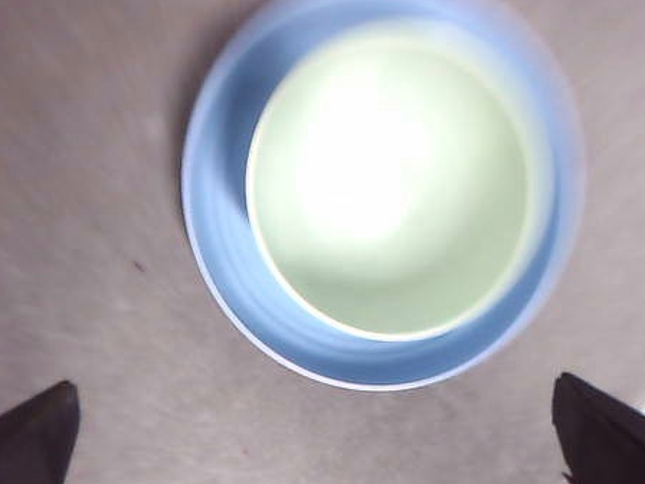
- range to the bowl near (388, 187) (cm): 34
- camera depth of point (43, 123) (cm): 32
- distance from the bowl near (388, 187) to point (196, 468) (cm): 18
- estimated 3D distance, point (138, 137) to point (43, 123) (cm): 4
- distance point (641, 133) to point (377, 464) (cm): 24
- depth offset point (641, 133) relative to point (138, 137) (cm): 5
- camera depth of point (403, 317) (cm): 31
- point (196, 468) distance to camera (cm): 34
